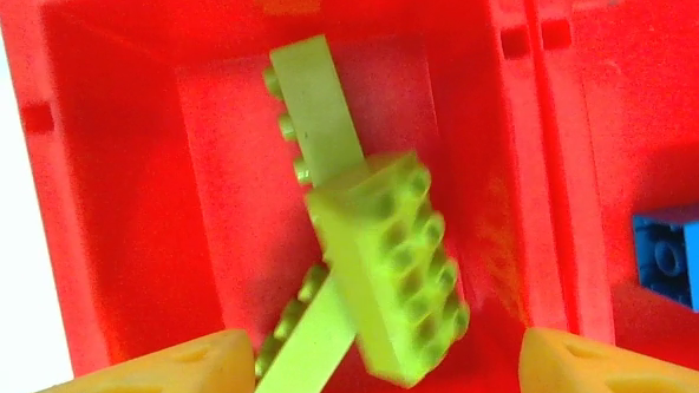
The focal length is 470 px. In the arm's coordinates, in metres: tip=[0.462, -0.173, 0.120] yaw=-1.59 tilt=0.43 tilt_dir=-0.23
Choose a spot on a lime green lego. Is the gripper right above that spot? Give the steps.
Lime green lego: at (384, 264)
Where the gripper would land: (373, 302)
Error right in the picture ≈ 0.004 m
Error up in the picture ≈ 0.011 m
Picture right, in the arm's axes = (cos(yaw), sin(yaw)) = (cos(-1.59), sin(-1.59)) = (-0.019, -1.000)
Picture up, in the arm's axes = (-sin(yaw), cos(yaw)) = (1.000, -0.019)
Move = error right × picture right + error up × picture up = 0.004 × (-0.019, -1.000) + 0.011 × (1.000, -0.019) = (0.011, -0.004) m
New position = tip + move = (0.462, -0.173) + (0.011, -0.004) = (0.473, -0.177) m
Distance to move = √(0.011² + (-0.004)²) = 0.012 m
Lined up (within 0.02 m)? 0.012 < 0.02, so yes
